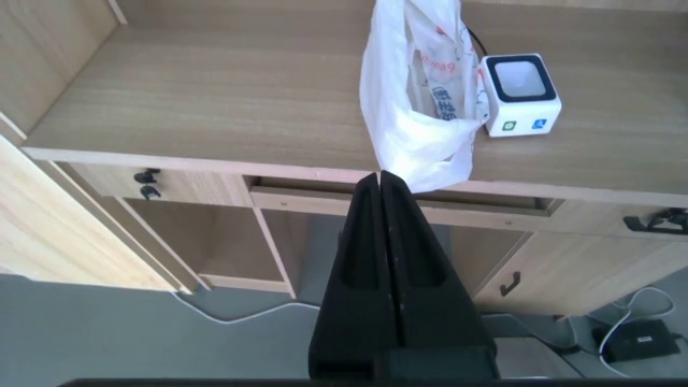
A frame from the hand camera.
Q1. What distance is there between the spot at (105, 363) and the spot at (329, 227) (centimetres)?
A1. 81.7 cm

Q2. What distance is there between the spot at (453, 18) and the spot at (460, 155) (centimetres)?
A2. 27.6 cm

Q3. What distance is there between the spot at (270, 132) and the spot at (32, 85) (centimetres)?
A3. 38.6 cm

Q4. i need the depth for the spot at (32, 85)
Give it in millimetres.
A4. 554 mm

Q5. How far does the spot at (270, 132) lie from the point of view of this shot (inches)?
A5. 21.5 in

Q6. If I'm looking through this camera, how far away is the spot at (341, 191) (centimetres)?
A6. 62.2 cm

